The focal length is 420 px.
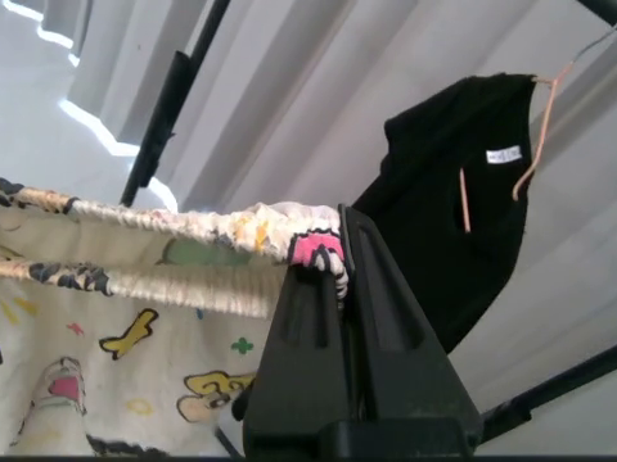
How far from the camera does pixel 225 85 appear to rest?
1185mm

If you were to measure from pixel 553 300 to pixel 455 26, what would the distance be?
0.62 m

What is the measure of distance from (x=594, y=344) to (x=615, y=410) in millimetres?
152

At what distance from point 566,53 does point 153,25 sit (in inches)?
43.17

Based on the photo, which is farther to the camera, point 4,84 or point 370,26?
point 4,84

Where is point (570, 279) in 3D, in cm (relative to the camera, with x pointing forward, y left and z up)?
(87.9, -55.0, -10.1)

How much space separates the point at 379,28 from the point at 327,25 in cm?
14.1

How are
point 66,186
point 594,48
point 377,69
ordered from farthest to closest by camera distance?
point 66,186 → point 377,69 → point 594,48

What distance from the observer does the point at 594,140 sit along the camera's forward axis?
0.78 metres

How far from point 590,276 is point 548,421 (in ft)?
1.22

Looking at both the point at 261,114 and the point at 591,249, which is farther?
the point at 261,114

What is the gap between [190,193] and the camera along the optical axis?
1.39m

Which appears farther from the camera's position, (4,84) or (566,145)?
(4,84)

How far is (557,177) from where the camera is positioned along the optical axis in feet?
2.74

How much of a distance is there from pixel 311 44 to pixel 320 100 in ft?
0.47

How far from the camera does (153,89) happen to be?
1.34m

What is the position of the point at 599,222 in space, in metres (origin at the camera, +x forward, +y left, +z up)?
(0.821, -0.572, 0.016)

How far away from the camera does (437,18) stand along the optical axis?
2.802ft

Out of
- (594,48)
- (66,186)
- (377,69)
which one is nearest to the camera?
(594,48)

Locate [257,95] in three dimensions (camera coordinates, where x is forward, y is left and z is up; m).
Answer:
(1.162, 0.142, 0.380)

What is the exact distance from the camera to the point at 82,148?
139.9cm

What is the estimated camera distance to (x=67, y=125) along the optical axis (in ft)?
4.70

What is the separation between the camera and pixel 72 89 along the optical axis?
150.1 centimetres
